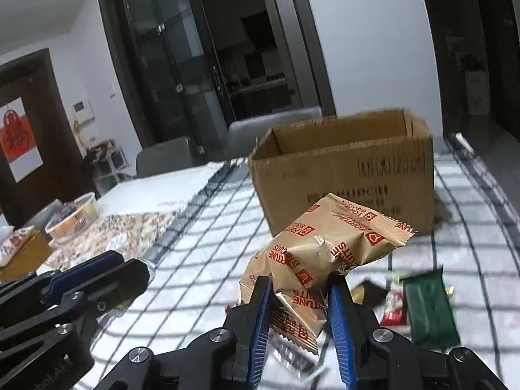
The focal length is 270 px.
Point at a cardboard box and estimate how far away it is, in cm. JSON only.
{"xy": [374, 159], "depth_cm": 30.7}
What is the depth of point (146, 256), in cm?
49.8
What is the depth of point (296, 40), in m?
1.387
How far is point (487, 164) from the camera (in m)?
1.848
